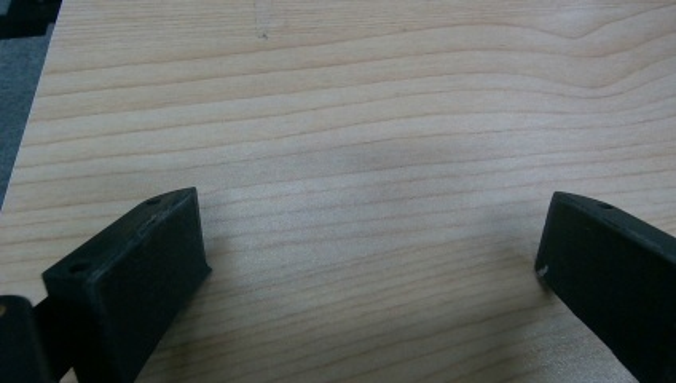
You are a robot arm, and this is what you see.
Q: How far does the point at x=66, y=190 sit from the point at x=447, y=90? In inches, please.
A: 5.0
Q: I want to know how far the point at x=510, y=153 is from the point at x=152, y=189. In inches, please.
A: 4.4
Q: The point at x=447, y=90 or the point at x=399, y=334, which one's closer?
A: point at x=399, y=334
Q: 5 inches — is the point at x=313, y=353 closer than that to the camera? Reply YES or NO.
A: YES
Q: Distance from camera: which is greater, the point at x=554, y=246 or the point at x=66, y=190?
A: point at x=66, y=190
